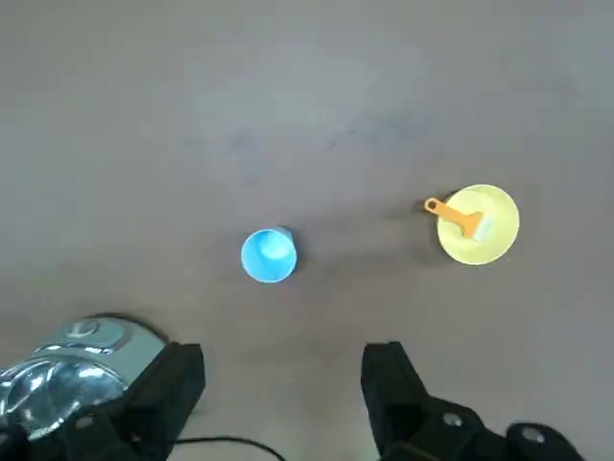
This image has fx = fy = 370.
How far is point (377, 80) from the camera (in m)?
0.54
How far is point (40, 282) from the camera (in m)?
0.61
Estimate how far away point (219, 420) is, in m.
0.67
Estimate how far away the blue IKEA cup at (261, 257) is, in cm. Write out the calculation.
Real size ≈ 8.6 cm
Opposite edges: (242, 263), (295, 248)
Apparent size = sqrt((295 - 242)^2 + (263 - 248)^2) = 55 px
Distance from the camera = focal length * real size / apparent size = 370 * 8.6 / 55 = 57.9 cm
